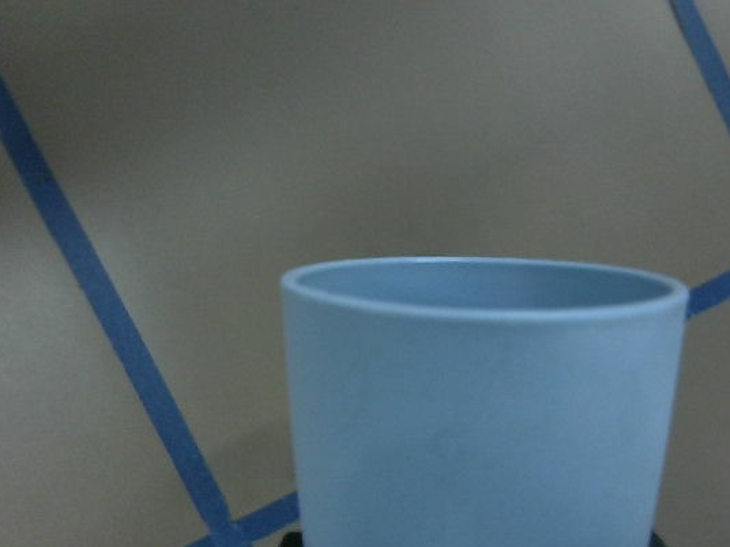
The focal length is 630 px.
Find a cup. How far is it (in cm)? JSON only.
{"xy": [484, 400], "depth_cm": 11.3}
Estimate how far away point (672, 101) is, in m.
0.24
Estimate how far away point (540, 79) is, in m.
0.23
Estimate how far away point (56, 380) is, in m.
0.22
